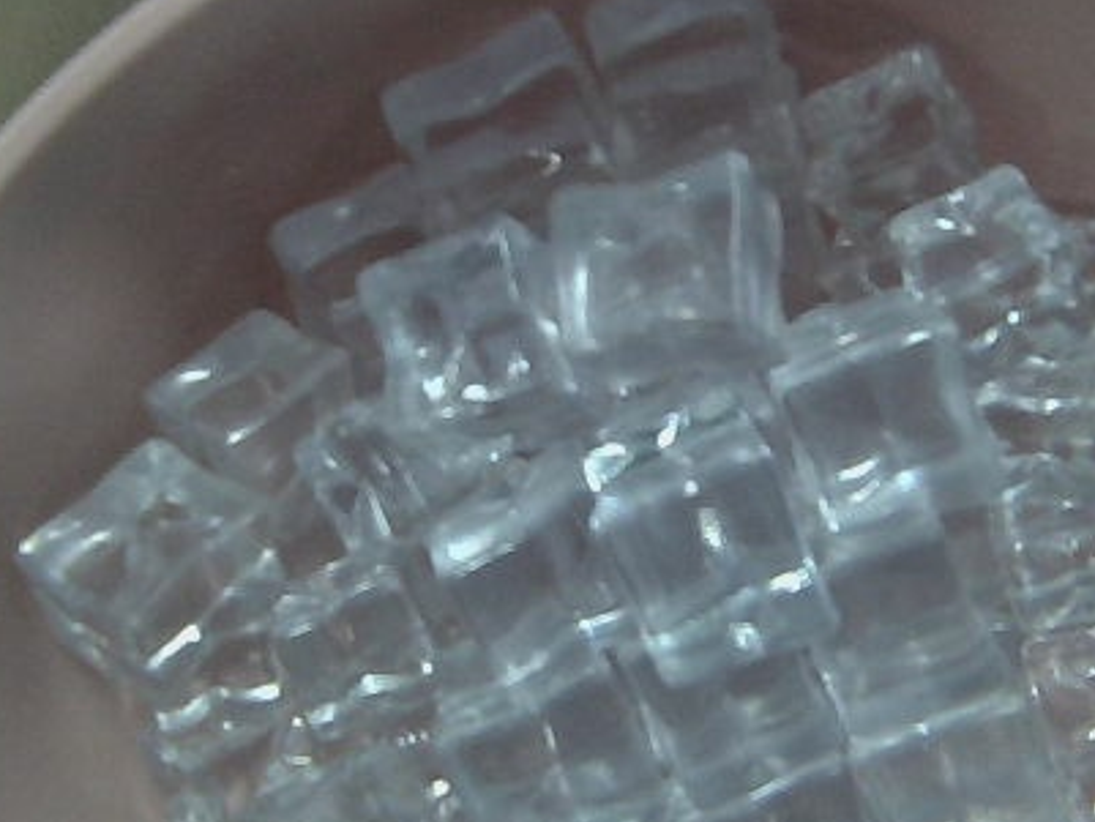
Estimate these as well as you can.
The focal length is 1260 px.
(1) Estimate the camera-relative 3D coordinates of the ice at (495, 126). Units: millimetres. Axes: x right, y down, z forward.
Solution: -5, -28, 153
